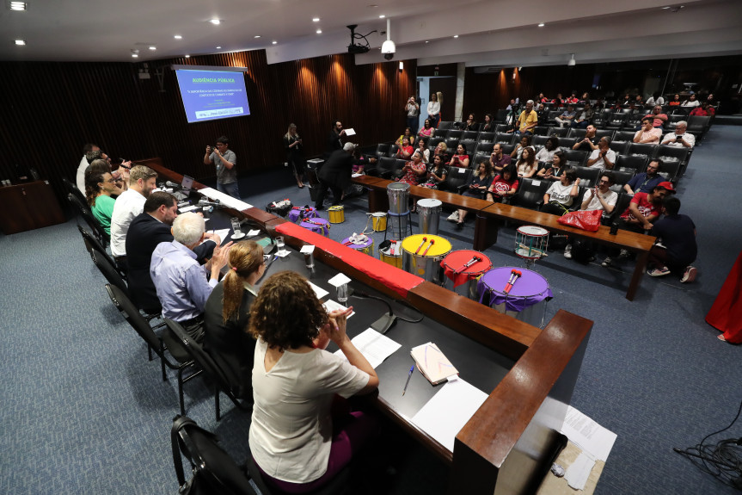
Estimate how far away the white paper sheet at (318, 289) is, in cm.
232.4
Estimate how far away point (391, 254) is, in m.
3.620
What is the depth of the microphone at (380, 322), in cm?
198.5
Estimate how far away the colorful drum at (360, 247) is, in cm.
373.4
